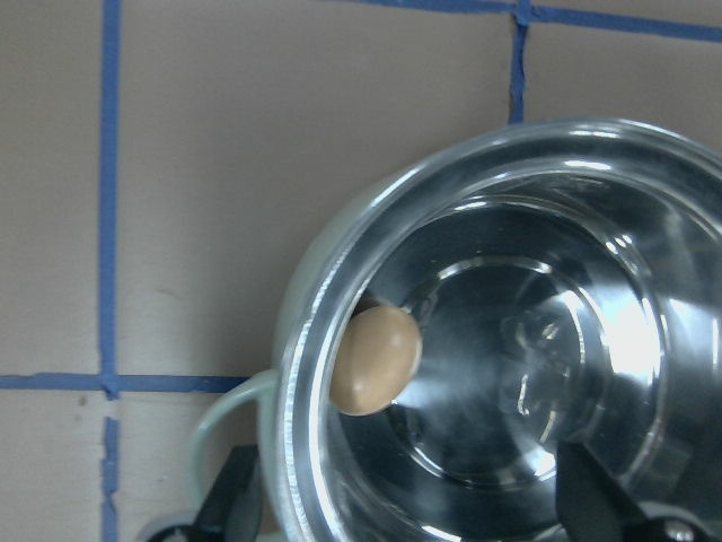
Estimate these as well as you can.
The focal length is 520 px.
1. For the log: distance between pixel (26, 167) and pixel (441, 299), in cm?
approximately 24.8cm
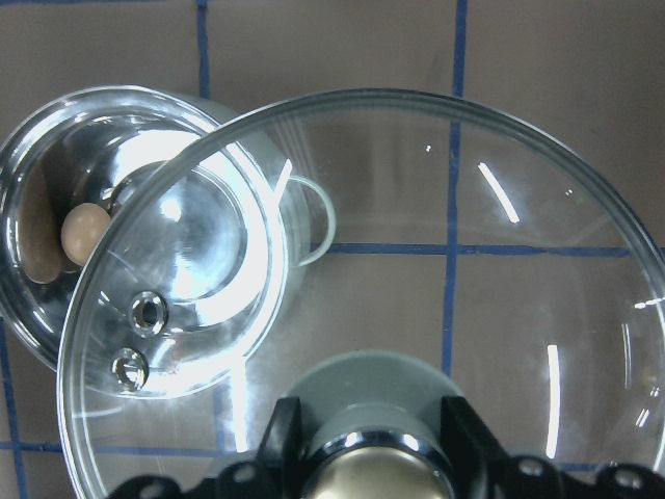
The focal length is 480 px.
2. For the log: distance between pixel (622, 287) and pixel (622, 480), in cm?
approximately 44.4cm
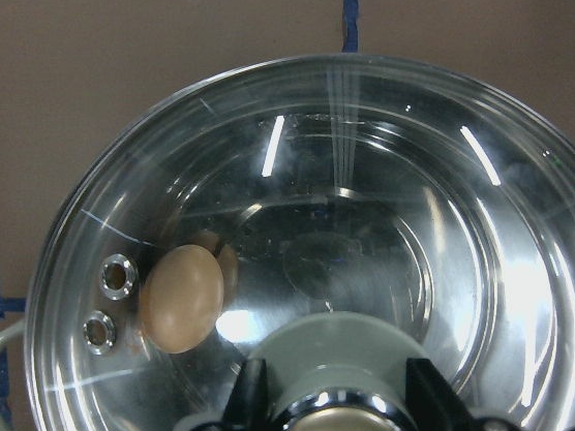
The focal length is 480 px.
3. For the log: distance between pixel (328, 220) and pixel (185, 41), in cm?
approximately 14.8cm
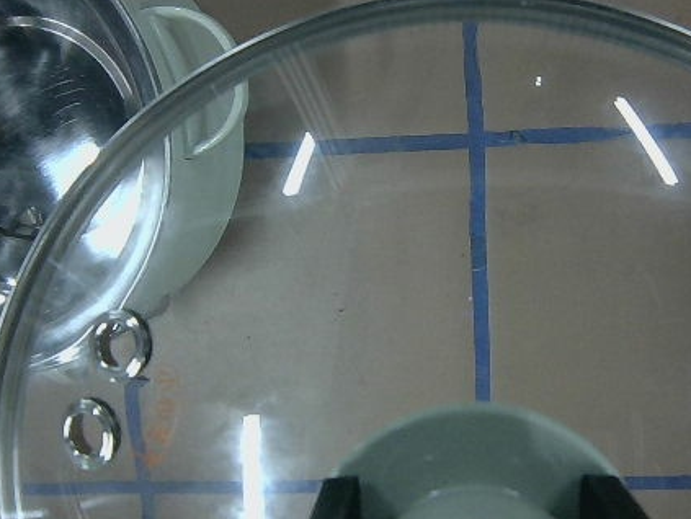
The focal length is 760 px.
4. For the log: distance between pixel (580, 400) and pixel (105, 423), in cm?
approximately 34.6cm
